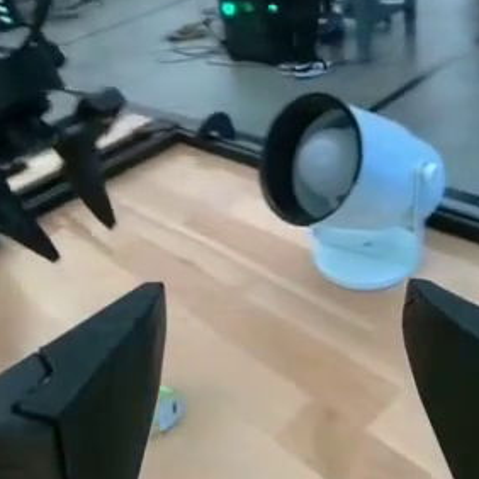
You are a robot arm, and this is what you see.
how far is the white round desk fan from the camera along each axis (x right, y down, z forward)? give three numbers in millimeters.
(93, -30, 449)

